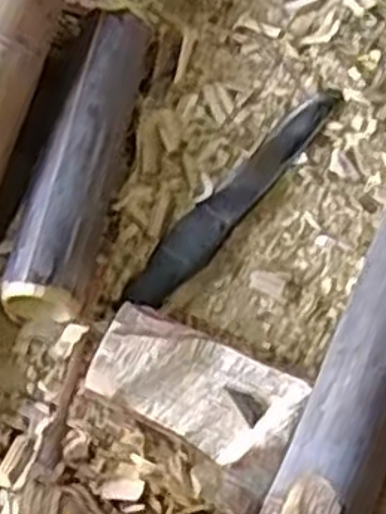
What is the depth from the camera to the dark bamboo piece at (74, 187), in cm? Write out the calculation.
Opposite edges: (122, 13), (35, 321)
Real size parallel to the image plane ≈ 23.8 cm
Size in pixels = √((122 − 35)² + (321 − 13)²) = 320 px
Focal length ≈ 910 px
Distance = focal length × real size / size in pixels = 910 × 23.8 / 320 = 67.7 cm
